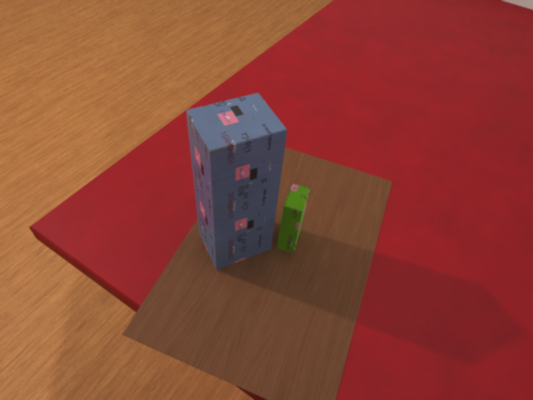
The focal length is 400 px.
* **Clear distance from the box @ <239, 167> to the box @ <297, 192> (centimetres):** 0.7
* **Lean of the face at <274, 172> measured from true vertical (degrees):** 0
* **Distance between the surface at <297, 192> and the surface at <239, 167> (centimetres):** 10.8
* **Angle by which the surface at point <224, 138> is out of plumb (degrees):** 90
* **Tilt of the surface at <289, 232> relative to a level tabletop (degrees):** 90
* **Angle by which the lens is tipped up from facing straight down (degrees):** 40
